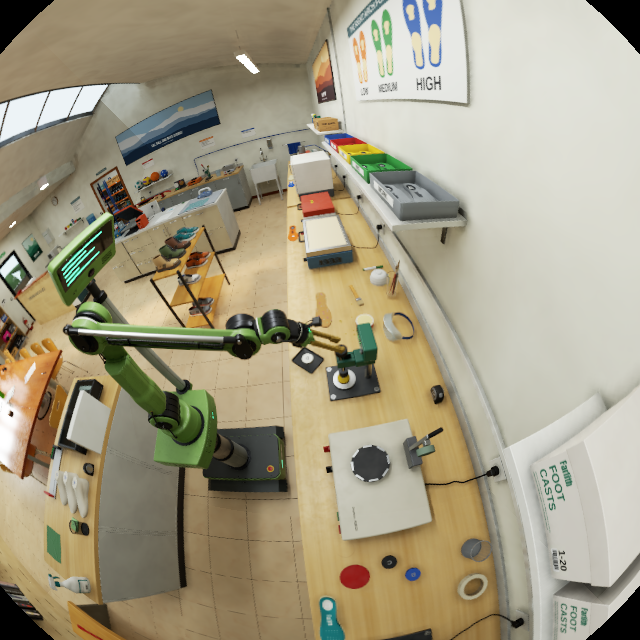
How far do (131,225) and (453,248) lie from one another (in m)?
4.480

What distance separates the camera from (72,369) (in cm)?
256.0

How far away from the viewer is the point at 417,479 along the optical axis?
677 millimetres

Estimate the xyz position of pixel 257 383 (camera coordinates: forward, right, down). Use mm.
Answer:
(2148, -559, 568)

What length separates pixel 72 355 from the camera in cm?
277.3

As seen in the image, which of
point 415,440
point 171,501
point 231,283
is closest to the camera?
point 415,440

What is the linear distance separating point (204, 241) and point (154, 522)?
3.651 m

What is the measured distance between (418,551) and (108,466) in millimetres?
1611

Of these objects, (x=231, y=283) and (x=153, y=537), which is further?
(x=231, y=283)

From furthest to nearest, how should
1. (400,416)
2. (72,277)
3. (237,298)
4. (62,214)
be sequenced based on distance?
(62,214) > (237,298) > (400,416) > (72,277)

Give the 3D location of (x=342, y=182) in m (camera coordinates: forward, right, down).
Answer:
(2.742, 0.275, -1.681)

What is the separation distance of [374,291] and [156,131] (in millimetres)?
6066

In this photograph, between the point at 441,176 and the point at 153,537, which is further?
the point at 153,537

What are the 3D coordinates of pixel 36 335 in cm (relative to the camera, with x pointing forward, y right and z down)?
(353.5, -753.7, 41.2)

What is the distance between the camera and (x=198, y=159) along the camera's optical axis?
4402mm

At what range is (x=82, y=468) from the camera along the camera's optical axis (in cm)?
81.3

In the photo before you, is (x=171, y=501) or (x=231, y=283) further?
(x=231, y=283)

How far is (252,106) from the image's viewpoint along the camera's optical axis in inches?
147.15

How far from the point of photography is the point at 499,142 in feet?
1.257

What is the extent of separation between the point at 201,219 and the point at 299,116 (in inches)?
126.12

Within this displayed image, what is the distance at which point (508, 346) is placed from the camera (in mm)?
554

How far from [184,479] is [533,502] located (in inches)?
89.03

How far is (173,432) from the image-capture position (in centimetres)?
84.6
